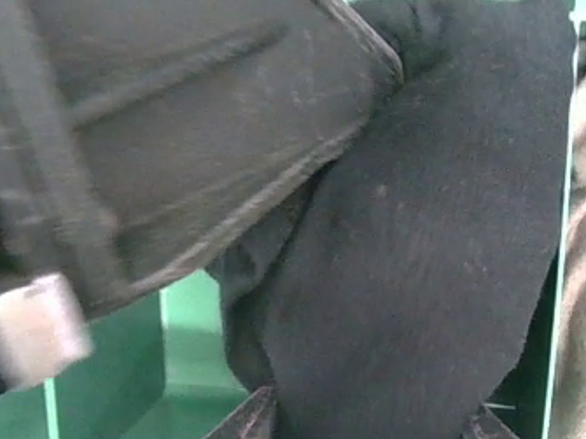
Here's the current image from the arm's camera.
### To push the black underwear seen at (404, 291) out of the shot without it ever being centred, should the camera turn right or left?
left

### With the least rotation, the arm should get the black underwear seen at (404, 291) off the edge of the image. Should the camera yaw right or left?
left

